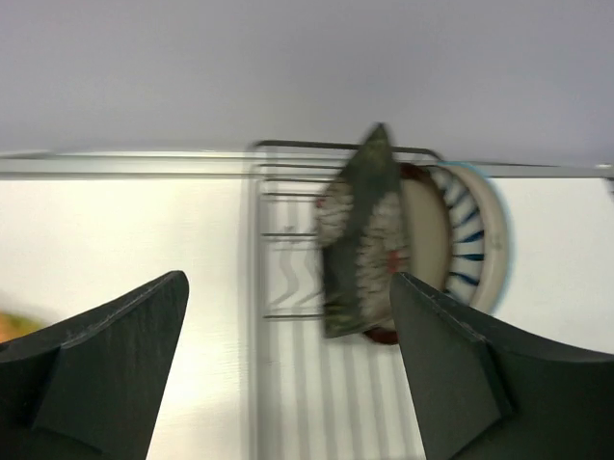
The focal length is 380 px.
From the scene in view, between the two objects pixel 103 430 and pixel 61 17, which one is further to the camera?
pixel 61 17

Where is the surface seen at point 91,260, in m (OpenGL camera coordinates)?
(-0.274, -0.039, -0.470)

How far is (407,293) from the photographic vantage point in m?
0.128

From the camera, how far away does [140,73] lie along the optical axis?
41.3 cm

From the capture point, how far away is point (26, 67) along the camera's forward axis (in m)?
0.391

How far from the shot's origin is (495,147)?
2.021ft

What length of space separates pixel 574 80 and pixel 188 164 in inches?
20.89

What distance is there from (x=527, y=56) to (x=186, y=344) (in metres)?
0.528

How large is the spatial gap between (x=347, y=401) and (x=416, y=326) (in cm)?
37.5

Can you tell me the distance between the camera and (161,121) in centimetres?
48.7

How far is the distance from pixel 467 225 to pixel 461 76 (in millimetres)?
209

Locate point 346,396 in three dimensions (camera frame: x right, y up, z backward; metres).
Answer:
(0.048, -0.201, -0.450)

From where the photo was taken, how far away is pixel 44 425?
0.220ft

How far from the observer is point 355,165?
427 millimetres

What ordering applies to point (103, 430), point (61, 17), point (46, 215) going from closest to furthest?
point (103, 430)
point (61, 17)
point (46, 215)

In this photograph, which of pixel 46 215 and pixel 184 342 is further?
pixel 46 215

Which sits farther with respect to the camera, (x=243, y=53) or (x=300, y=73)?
(x=300, y=73)

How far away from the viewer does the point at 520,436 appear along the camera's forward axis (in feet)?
0.213

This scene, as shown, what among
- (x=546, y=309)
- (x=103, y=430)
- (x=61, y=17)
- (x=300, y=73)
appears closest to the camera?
(x=103, y=430)

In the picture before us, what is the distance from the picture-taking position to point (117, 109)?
460 millimetres

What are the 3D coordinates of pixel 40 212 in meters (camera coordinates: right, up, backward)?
(-0.349, 0.023, -0.485)

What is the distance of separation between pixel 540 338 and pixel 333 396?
1.334 ft

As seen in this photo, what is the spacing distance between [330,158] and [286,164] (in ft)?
0.228
